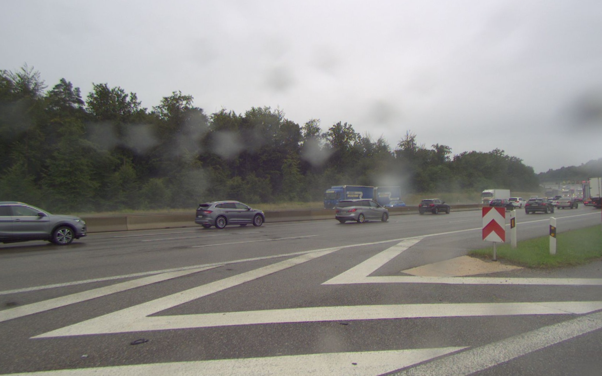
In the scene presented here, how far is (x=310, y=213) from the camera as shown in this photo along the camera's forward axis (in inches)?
1291

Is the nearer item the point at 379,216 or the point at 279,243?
the point at 279,243

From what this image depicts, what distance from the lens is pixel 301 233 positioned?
51.3ft

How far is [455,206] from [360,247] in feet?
8.64

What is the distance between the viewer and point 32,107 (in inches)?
2836

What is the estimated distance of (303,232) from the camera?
15723 millimetres

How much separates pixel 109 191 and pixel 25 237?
188 feet

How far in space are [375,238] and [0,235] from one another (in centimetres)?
1262

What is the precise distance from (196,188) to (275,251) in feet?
221

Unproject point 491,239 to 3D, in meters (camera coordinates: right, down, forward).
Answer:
(4.26, 1.11, 8.86)

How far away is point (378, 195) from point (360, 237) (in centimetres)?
5468

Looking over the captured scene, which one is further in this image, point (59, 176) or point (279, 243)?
point (59, 176)

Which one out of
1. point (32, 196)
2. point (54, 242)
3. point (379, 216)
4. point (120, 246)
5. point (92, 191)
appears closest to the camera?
point (120, 246)

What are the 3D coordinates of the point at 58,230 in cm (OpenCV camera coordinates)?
(-890, 150, 1359)

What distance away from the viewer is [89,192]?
6036 cm

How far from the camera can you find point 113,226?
21.4m

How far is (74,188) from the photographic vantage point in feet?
197

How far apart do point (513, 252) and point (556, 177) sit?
5.92 ft

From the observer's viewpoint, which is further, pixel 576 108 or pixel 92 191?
pixel 92 191

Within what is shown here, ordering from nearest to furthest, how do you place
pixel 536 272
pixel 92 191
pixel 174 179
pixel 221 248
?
pixel 536 272 → pixel 221 248 → pixel 92 191 → pixel 174 179

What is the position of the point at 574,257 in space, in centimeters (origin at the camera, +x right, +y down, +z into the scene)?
(618, 151, 902)

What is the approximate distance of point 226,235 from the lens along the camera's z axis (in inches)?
616

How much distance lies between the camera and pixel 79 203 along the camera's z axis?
198 feet
